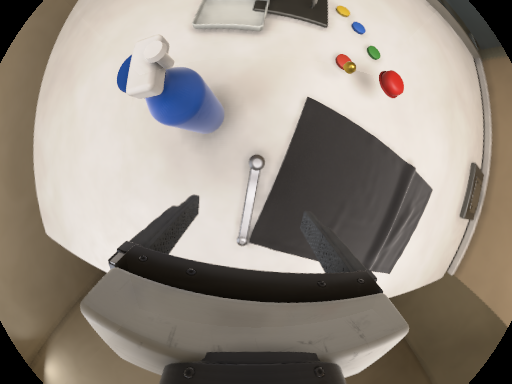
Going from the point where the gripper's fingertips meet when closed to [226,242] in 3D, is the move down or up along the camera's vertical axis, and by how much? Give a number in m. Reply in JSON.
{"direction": "down", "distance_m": 0.078}

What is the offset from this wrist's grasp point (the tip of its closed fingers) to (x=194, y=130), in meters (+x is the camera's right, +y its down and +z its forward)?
(-0.078, -0.109, 0.009)

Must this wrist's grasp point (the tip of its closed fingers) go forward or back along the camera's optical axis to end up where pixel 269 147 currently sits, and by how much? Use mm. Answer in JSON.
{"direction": "forward", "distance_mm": 87}

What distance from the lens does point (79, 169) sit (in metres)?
0.284

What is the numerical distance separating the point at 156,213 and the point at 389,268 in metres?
0.654

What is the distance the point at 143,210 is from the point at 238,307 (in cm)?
35.7

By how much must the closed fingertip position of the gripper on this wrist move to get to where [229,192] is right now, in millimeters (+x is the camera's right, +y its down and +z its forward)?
(-43, -24, 106)

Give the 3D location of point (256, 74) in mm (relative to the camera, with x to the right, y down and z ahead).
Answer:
(1, -209, 258)

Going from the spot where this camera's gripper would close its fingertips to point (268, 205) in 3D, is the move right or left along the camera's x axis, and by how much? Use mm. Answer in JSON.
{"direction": "right", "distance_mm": 29}

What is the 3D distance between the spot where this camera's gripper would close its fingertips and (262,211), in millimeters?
113

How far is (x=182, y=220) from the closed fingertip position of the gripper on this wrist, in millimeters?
87

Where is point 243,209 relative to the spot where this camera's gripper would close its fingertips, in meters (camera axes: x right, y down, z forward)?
(-0.017, 0.007, 0.108)

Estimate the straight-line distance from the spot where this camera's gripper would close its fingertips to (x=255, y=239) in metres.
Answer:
0.144

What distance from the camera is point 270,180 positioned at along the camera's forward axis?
1.014 ft

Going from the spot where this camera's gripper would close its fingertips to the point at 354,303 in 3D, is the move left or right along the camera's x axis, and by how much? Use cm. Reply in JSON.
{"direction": "right", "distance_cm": 4.7}

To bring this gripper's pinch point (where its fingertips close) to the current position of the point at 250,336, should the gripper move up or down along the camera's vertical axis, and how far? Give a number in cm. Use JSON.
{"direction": "down", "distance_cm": 1.9}

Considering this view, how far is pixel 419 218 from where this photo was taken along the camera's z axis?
0.343 m

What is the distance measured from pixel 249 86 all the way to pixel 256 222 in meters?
0.251

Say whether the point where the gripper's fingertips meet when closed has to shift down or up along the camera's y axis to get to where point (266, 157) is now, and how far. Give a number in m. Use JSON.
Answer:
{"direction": "up", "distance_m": 0.086}

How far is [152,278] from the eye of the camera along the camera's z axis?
0.177ft
